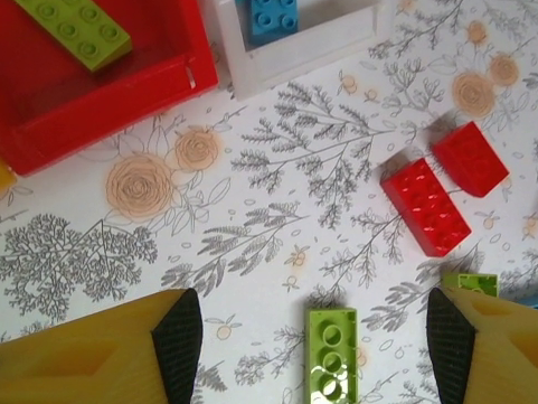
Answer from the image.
(1) Suppose a bug flipped the camera feed horizontally. Would the red lego seen at (427, 209) then show up to the left or right of the green lego seen at (332, 392)?
A. left
B. right
Solution: A
(2) Approaching the red lego seen at (427, 209) to sweep it over to the green lego seen at (332, 392): come at it from the right or left, in camera terms?
A. left
B. right
Solution: B
